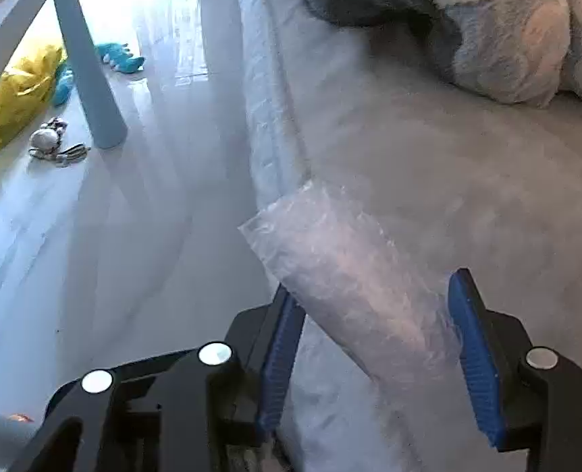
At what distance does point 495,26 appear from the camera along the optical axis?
0.688 feet

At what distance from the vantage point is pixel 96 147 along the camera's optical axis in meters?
0.845

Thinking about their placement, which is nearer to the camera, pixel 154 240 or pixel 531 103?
pixel 531 103

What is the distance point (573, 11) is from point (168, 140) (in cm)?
79.0

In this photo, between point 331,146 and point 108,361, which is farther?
point 108,361

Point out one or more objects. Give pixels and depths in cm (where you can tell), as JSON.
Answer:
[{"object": "pale glossy floor", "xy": [111, 212], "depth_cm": 76.4}, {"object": "grey-sheeted bed", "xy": [448, 164], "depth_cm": 24.8}, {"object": "yellow plastic bag", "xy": [19, 94]}]

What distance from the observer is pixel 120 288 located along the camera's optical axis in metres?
0.684

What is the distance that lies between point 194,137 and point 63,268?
38.8 centimetres

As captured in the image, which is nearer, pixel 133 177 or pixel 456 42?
pixel 456 42

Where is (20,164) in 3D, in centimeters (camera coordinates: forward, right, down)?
(82.0, -64.9, -13.3)

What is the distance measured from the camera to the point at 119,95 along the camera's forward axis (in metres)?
0.930

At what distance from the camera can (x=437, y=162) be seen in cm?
25.0

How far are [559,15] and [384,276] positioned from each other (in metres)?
0.253

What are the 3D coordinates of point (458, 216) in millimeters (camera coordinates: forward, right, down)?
(228, 97, -10)

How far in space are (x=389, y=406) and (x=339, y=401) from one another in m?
0.046

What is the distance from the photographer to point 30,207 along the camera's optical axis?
0.763m

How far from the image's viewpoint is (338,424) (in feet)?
0.747

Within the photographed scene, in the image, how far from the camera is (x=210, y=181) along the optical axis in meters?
0.800
